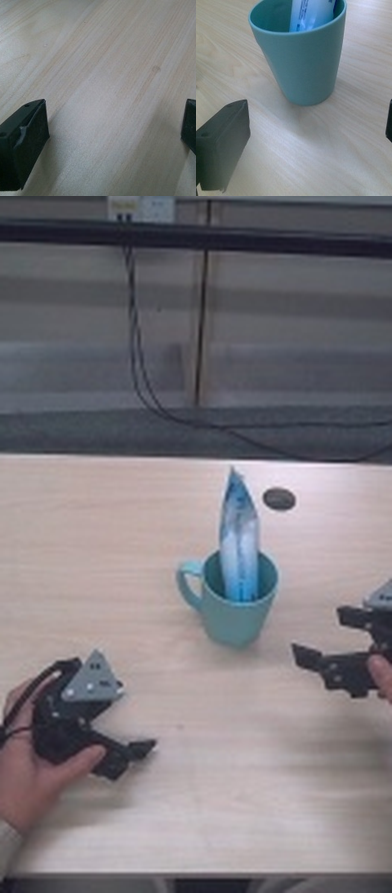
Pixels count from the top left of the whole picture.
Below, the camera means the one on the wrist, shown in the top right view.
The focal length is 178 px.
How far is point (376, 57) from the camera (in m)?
0.252
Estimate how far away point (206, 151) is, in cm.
6.3
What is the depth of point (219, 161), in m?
0.065
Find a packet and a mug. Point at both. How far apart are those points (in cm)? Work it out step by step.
Packet: pixel (313, 12), depth ≈ 15.2 cm
Mug: pixel (303, 53), depth ≈ 14.3 cm
Gap in the image plane ≈ 3.8 cm
Depth gap = 15.2 - 14.3 = 0.9 cm
Total distance = sqrt(gap in the image plane^2 + depth gap^2) = sqrt(3.8^2 + 0.9^2) = 3.9 cm
